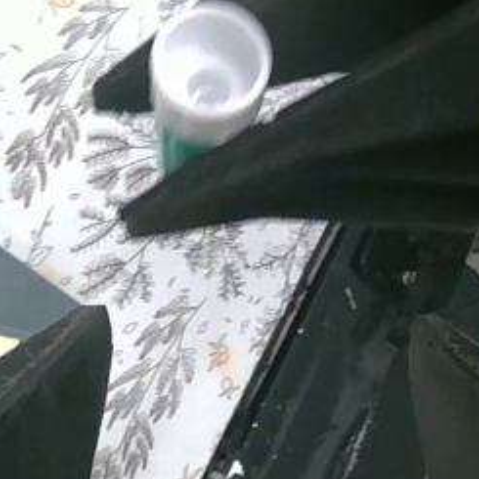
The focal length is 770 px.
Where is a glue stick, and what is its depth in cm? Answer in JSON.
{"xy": [212, 51], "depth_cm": 12.7}
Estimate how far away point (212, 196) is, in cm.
14.0
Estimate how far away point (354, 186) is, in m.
0.155
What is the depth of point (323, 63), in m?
0.164
